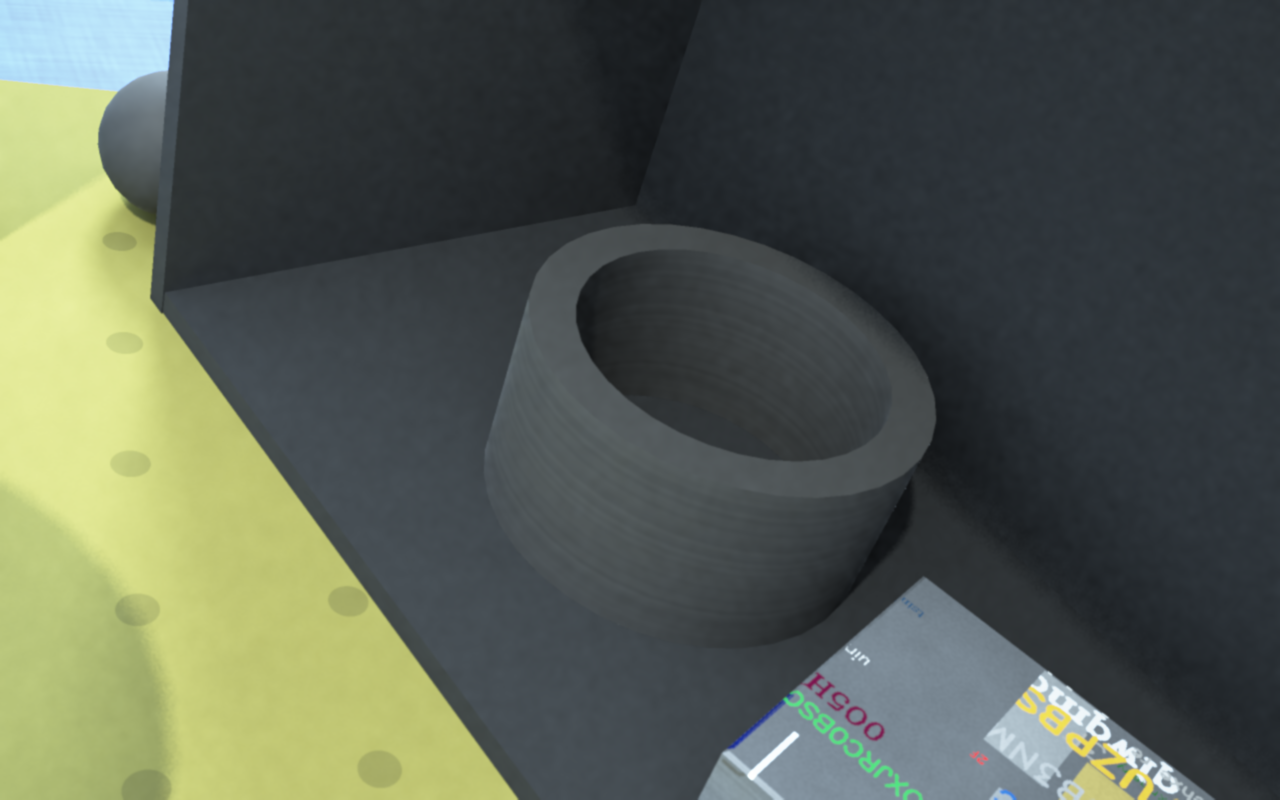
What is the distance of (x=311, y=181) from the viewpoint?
0.360m

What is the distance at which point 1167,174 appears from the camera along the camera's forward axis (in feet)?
1.026

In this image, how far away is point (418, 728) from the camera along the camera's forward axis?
11.13 inches

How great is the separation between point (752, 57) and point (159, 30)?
206 mm

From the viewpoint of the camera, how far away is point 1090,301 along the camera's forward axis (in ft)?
1.099

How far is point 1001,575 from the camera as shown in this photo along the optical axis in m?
0.361

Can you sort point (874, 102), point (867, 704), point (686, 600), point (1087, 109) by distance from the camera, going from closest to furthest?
point (867, 704) < point (686, 600) < point (1087, 109) < point (874, 102)

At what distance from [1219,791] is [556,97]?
0.248 metres

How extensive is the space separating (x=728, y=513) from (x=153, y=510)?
0.416ft

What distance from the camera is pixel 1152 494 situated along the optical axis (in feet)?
1.096

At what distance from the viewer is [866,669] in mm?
281

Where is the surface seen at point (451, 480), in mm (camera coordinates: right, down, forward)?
(-45, 19, 331)

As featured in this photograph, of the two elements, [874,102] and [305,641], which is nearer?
[305,641]

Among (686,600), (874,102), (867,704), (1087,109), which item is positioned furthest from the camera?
(874,102)

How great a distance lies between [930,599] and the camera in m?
0.303

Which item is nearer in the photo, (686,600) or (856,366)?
(686,600)

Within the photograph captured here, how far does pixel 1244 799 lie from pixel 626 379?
0.180 m

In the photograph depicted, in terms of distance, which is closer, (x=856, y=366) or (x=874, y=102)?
(x=856, y=366)

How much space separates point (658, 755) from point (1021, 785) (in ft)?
0.235

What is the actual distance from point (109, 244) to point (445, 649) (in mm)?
160

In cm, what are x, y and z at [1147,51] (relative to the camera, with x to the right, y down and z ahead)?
(11.3, -7.7, 31.0)

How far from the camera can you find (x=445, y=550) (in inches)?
12.32

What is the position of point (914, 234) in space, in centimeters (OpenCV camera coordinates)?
(7.3, -4.4, 37.0)
